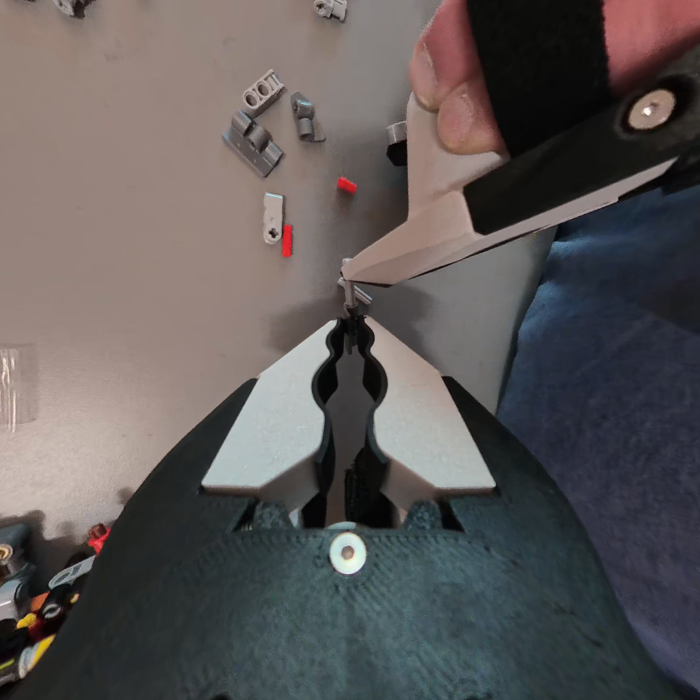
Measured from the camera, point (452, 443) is 7.3 centimetres away.
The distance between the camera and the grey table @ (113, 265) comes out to 12.4 centimetres.
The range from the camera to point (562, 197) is 6.6 centimetres.
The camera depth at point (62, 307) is 11.9 centimetres.
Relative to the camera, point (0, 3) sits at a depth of 10.3 centimetres.
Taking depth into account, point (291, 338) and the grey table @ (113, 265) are 8.3 centimetres apart.
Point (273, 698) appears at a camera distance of 3.6 centimetres.
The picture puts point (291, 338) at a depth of 16.1 centimetres.
